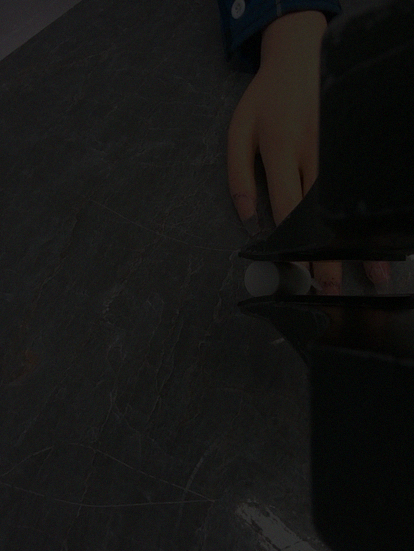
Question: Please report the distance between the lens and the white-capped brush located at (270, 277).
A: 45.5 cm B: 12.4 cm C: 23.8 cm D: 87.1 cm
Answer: B

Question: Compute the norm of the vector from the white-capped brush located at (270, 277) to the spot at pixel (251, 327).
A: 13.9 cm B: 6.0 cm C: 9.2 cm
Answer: B

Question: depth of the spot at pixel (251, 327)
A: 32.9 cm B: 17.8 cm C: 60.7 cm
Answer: B

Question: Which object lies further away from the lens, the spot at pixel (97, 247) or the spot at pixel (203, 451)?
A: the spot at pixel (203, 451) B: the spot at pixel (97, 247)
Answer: B

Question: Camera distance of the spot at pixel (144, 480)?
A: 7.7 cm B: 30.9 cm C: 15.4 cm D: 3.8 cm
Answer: C

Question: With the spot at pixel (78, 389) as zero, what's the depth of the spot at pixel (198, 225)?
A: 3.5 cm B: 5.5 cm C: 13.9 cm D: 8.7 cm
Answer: A

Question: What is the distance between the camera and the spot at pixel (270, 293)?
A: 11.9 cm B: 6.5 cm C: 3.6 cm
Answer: A

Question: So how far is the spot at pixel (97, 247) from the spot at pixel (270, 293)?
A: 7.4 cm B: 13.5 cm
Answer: B

